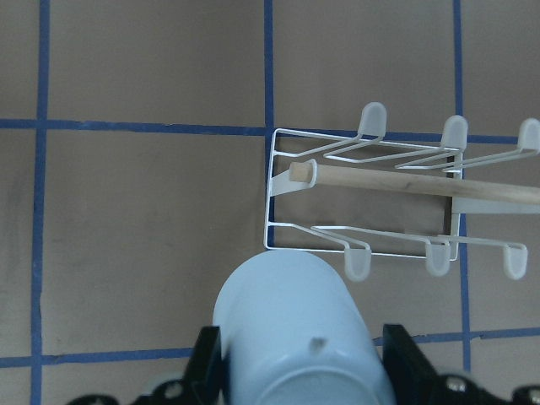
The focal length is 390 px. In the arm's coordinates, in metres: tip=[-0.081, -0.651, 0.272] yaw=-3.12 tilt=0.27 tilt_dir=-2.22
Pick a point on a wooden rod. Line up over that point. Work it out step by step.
Wooden rod: at (329, 175)
Where the gripper would land: (300, 343)
Error right in the image ≈ 0.045 m
Error up in the image ≈ 0.087 m
Image right, in the arm's axes = (cos(yaw), sin(yaw)) = (cos(-3.12), sin(-3.12)) = (-1.000, -0.022)
Image up, in the arm's axes = (-sin(yaw), cos(yaw)) = (0.022, -1.000)
Move = error right × image right + error up × image up = 0.045 × (-1.000, -0.022) + 0.087 × (0.022, -1.000) = (-0.043, -0.088) m
Goal = tip + move = (-0.081, -0.651) + (-0.043, -0.088) = (-0.124, -0.739) m
Distance to move = √((-0.043)² + (-0.088)²) = 0.098 m
Lined up to begin with (within 0.02 m)? 0.098 ≥ 0.02, so no
